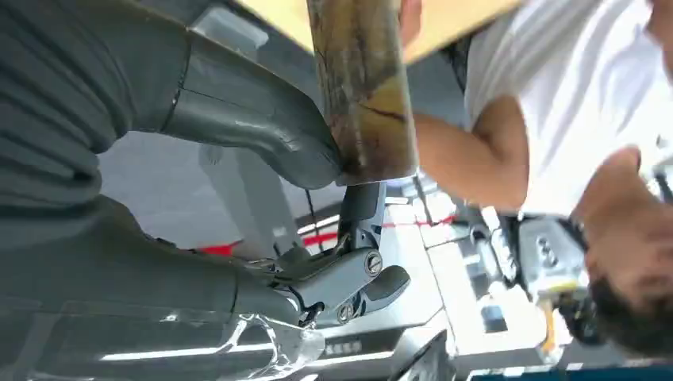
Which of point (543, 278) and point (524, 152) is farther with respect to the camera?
point (543, 278)

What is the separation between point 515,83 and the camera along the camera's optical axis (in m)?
0.611

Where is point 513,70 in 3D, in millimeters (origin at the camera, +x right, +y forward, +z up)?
(317, 615, 222)

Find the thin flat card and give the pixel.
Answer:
[364,87]

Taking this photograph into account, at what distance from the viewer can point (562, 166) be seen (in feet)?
2.020

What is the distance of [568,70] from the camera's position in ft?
1.895

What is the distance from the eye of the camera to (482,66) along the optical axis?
26.89 inches

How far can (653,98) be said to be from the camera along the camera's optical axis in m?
0.609

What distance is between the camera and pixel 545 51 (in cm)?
58.8

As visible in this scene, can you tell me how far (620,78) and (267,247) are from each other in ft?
3.280

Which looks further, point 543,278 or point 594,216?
point 543,278

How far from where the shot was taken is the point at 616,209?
590 mm

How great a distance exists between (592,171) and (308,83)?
1675 mm

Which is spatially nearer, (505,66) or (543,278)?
(505,66)

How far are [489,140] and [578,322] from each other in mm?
1496

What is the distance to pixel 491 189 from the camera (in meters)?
0.624

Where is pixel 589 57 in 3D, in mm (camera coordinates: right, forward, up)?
(431, 580, 231)

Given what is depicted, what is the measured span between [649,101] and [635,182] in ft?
0.493
